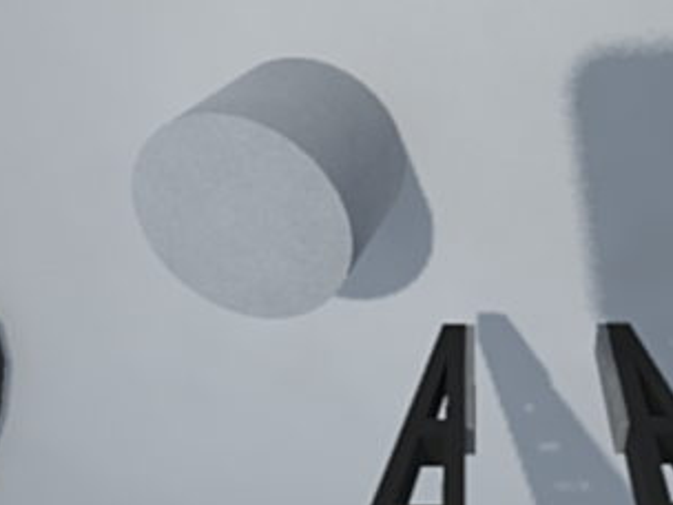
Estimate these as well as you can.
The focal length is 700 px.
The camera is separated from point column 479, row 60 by 10.6 cm.
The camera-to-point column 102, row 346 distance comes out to 17.9 cm.
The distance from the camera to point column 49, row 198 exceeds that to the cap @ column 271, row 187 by 5.6 cm.
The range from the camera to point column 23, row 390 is 20.0 cm.
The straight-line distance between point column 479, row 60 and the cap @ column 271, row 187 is 3.7 cm.
